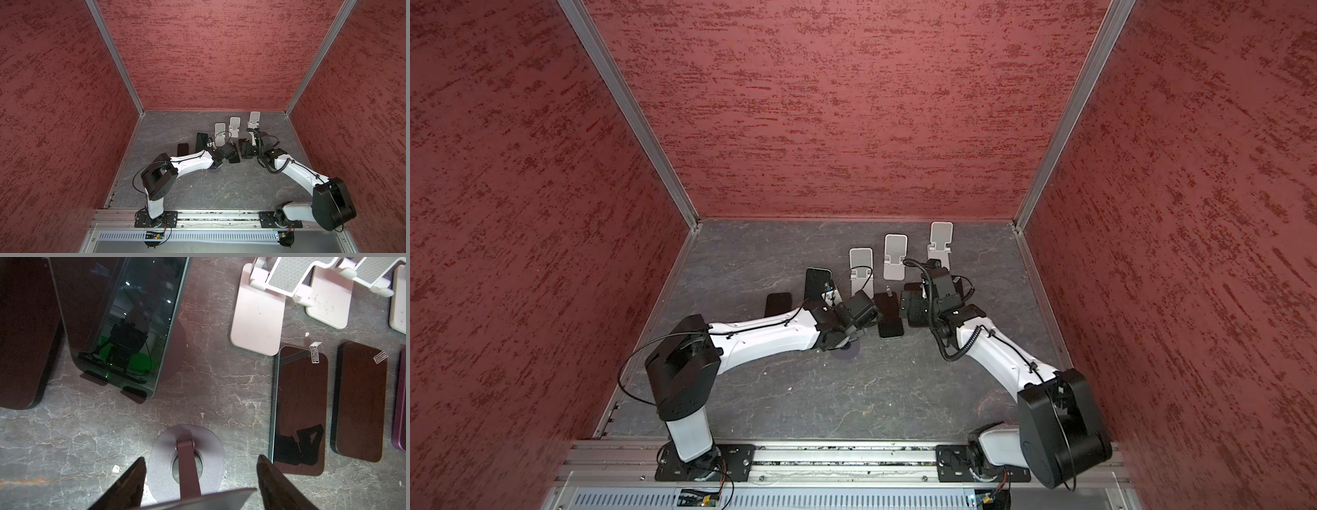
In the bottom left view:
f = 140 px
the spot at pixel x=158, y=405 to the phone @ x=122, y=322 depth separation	7.1 cm
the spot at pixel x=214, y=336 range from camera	18.0 cm
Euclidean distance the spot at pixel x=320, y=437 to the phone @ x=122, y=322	24.0 cm
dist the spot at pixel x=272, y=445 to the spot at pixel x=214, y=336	14.3 cm
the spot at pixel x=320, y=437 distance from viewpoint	17.9 cm
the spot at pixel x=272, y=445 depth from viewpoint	17.1 cm
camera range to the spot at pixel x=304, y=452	17.4 cm
